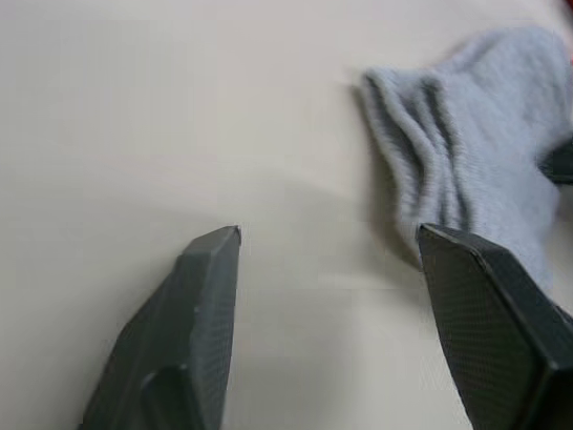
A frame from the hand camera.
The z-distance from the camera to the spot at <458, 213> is 119 mm.
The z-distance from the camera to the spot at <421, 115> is 131 mm.
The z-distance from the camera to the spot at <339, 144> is 134 mm.
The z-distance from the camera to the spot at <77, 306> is 81 mm.
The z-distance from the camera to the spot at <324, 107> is 136 mm.
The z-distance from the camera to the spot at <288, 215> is 114 mm.
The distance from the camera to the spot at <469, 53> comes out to 192 mm.
